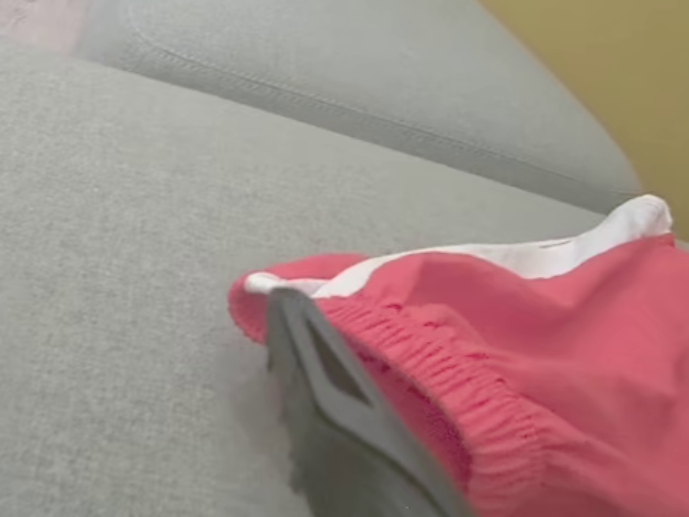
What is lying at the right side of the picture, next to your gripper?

It is a pinkish-red piece of clothing with white trim.

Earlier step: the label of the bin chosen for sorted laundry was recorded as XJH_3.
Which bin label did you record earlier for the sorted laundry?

XJH_3

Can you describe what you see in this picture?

A dark gripper finger is at a pinkish-red garment with white trim and a gathered elastic edge, lying on a grey upholstered surface with a yellow area behind it.

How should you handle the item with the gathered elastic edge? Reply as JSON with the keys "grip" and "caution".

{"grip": "pinch a fold of the fabric firmly between the fingers", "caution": "lift slowly so the soft fabric does not slip or snag"}

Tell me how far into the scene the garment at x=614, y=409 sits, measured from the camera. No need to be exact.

9 inches.

